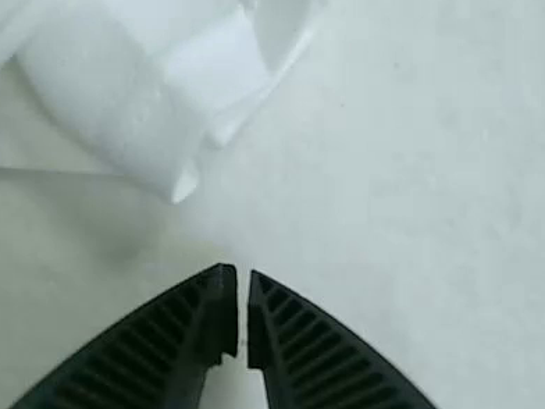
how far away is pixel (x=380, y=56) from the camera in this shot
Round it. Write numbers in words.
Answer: Fourteen centimetres.
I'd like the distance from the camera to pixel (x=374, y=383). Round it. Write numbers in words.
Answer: Ten centimetres.
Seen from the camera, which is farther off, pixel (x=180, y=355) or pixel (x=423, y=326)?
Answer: Pixel (x=423, y=326).
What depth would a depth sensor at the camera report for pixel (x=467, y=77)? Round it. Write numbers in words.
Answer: Fourteen centimetres.
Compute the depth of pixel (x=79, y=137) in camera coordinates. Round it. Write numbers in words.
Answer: Fourteen centimetres.
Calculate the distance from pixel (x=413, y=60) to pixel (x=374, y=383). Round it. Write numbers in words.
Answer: Eight centimetres.
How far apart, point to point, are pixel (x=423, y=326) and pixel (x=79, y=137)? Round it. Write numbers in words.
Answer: Nine centimetres.
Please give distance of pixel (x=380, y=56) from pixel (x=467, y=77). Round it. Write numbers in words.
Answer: Two centimetres.
